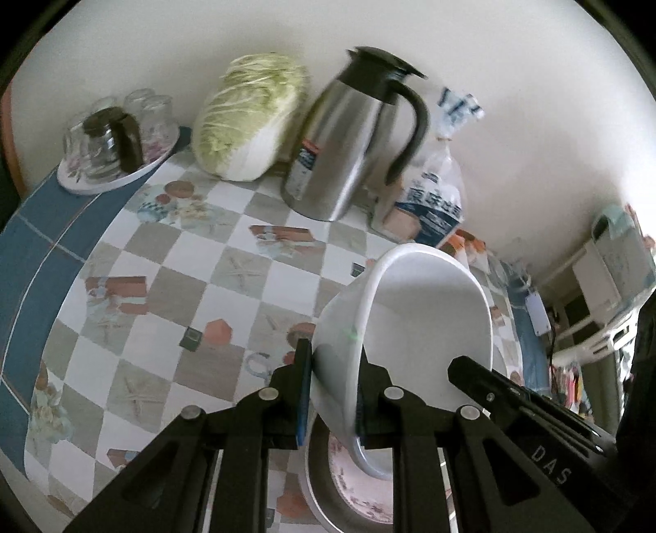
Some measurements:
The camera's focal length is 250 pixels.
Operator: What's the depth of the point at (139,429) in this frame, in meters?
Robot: 0.163
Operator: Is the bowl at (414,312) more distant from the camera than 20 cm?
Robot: Nope.
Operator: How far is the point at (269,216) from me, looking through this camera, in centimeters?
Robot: 36.5
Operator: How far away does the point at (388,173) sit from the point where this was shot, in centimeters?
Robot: 29.7
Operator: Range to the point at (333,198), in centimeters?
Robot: 37.0
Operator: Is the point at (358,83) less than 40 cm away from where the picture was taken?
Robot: Yep.
